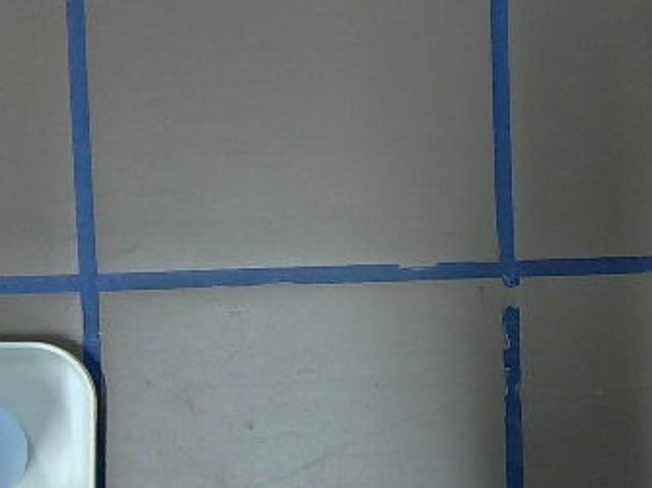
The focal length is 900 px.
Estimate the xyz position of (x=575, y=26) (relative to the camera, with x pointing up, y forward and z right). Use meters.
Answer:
(0.126, 0.504, 0.143)

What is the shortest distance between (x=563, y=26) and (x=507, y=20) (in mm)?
33

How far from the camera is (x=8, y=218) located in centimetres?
53.9

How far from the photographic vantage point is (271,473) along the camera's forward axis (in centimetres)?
53.4

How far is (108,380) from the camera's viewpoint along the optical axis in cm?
53.9

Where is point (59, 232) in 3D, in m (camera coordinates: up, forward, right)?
(0.007, 0.537, -0.150)

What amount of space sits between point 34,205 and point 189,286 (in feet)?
0.32

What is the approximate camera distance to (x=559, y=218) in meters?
0.51

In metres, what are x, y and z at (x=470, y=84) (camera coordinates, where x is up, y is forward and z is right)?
(0.092, 0.512, 0.083)

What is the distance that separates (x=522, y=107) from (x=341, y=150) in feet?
0.35

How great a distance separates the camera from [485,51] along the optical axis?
0.51 m

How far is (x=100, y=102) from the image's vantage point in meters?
0.53

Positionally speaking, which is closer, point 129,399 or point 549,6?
point 549,6

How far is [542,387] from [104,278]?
25.9 centimetres

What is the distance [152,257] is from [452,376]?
0.18 meters

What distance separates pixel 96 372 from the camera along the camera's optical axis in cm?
53.9

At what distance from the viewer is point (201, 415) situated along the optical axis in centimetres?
53.5

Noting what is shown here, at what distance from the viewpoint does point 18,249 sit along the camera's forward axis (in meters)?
0.54

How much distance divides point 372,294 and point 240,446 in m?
0.12
